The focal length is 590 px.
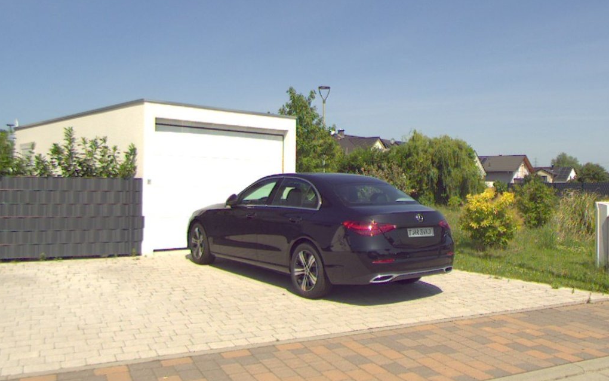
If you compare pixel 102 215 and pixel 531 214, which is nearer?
pixel 102 215

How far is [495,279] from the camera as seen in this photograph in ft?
25.8

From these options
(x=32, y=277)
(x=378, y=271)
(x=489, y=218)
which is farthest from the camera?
(x=489, y=218)

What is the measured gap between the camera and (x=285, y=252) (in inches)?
288

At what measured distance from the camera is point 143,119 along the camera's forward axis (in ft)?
33.4

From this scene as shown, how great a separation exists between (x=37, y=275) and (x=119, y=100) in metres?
3.68

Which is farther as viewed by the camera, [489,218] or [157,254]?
[489,218]

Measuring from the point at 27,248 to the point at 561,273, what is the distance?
8066 millimetres

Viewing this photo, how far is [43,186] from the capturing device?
31.5 ft

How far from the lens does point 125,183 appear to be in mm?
10019

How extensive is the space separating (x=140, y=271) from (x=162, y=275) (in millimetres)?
279

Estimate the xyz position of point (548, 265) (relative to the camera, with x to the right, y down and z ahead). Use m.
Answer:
(3.83, 1.13, 8.90)

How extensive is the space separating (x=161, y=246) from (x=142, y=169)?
1365mm

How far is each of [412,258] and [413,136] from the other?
155 feet

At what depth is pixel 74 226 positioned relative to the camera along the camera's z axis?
980 centimetres

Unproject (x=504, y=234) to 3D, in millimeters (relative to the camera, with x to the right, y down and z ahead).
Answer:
(3986, 842, 11390)

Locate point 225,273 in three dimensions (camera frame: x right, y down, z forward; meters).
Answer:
(-1.05, 1.09, 8.26)

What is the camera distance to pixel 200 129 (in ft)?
36.3

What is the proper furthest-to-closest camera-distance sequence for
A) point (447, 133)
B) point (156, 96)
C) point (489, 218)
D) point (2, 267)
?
point (447, 133) → point (489, 218) → point (156, 96) → point (2, 267)

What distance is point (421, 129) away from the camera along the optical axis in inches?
2112

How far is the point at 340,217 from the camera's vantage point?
6.64 meters

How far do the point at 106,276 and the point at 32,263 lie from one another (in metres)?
1.73

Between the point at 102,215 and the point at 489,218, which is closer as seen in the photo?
the point at 102,215
